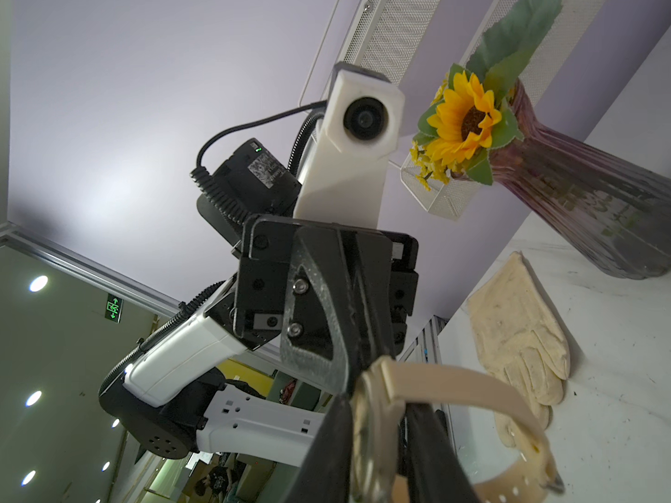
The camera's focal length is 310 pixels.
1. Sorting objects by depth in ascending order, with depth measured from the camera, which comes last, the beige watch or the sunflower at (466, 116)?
The sunflower
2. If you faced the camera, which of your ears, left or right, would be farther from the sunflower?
Right
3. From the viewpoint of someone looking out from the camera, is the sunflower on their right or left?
Right
